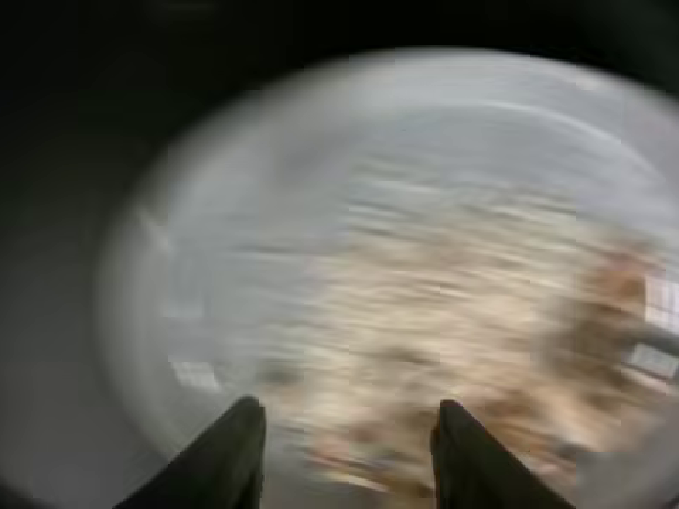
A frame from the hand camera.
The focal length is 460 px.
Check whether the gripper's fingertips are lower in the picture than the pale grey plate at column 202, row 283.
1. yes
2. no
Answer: 1.
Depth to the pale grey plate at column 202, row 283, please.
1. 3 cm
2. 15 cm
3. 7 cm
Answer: 2.
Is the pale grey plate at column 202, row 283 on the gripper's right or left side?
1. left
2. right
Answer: 1.
